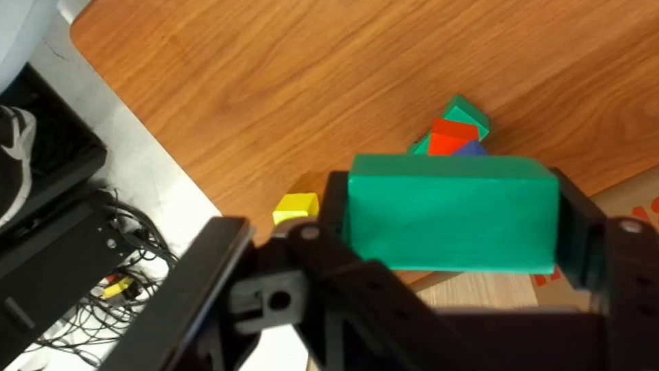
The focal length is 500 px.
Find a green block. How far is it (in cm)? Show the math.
Position in the image: (461, 111)
Edges: (448, 104), (489, 130)
Apparent size = √((489 − 448)² + (130 − 104)²) = 49 px
True size ≈ 3.4 cm
Distance = focal length × true size / apparent size = 500 × 3.4 / 49 = 34.7 cm
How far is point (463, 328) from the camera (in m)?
0.091
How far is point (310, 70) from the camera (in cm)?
38.1
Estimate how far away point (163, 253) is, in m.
1.548
